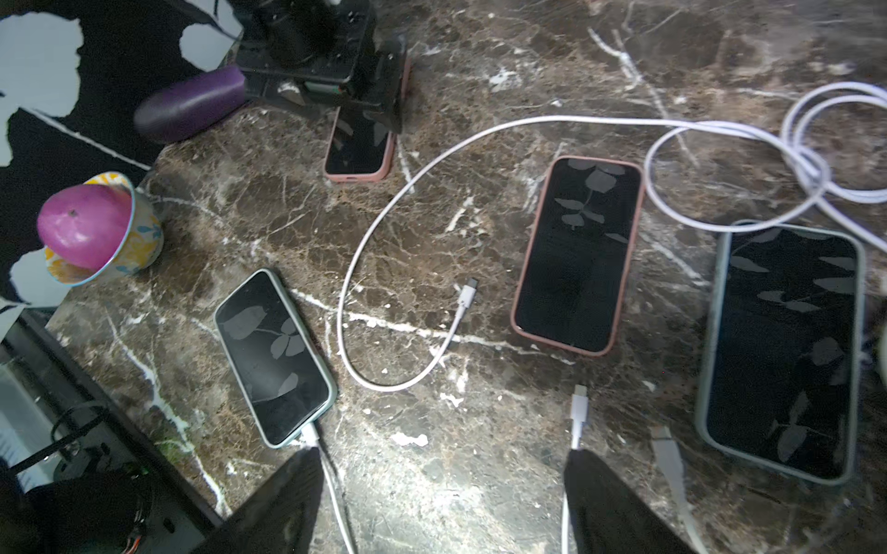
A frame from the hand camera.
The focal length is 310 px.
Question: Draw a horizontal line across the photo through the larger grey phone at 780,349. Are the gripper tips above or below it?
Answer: below

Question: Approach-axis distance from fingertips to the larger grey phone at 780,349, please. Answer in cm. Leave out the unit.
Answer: 10.1

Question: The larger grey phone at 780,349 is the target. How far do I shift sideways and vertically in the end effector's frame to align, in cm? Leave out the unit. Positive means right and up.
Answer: (22.0, -3.7)

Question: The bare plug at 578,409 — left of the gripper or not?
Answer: no

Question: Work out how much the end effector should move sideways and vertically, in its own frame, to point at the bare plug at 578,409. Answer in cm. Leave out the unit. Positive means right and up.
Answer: (9.8, -8.5)

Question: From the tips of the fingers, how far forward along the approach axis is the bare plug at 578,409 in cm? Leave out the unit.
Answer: 9.8

